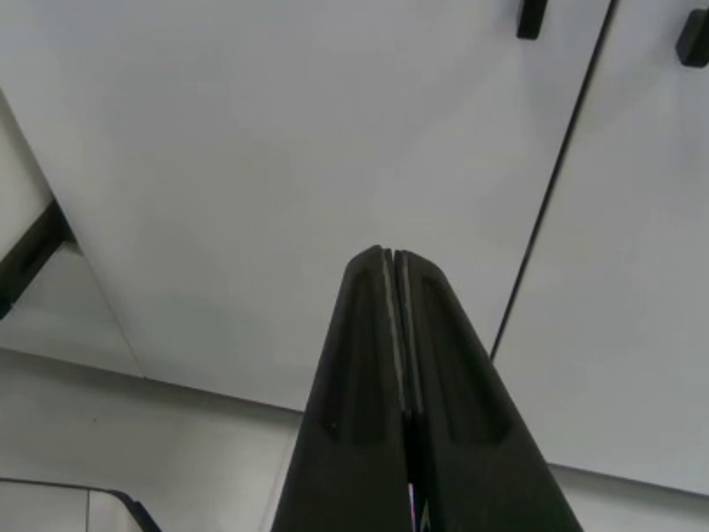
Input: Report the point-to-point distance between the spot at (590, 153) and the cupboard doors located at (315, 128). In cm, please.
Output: It comes to 17.9cm.
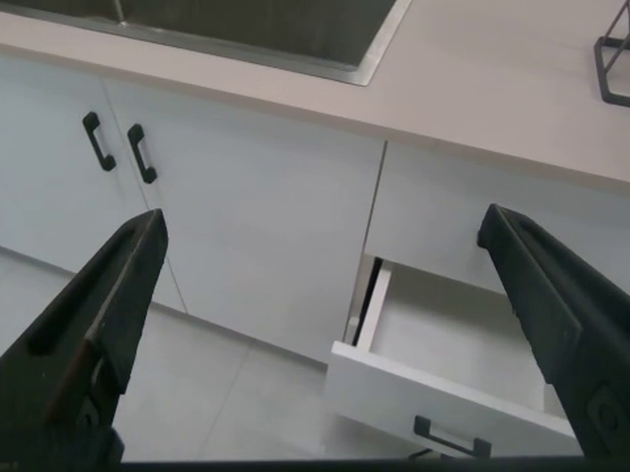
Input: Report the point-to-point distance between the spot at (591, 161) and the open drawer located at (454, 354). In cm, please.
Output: It comes to 40.6cm.
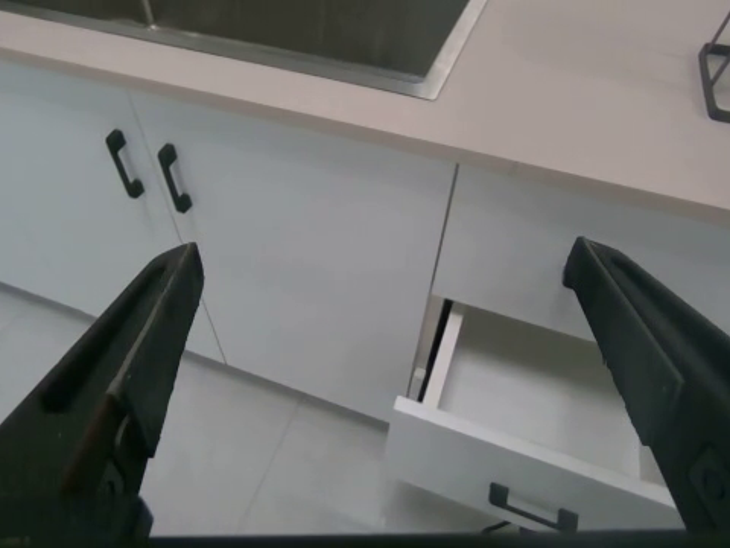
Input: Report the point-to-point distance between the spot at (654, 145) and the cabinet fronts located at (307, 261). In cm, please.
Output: It comes to 41.4cm.
